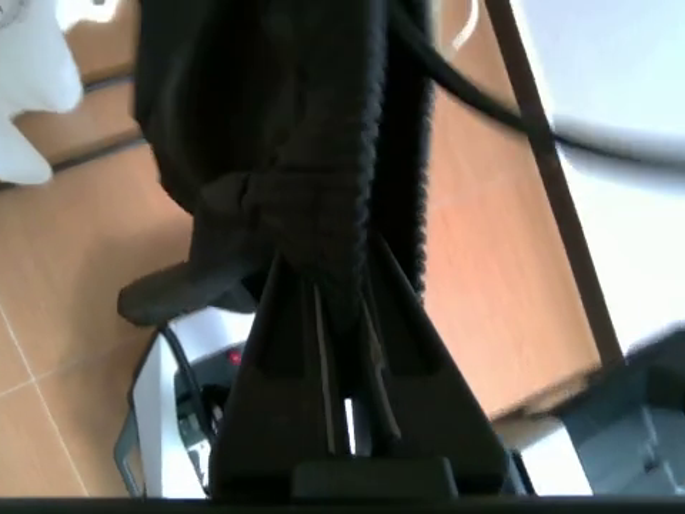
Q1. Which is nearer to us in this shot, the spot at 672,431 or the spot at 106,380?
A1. That's the spot at 672,431.

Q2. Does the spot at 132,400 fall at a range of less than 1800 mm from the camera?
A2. Yes

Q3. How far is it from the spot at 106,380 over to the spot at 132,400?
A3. Best guess: 228 mm.

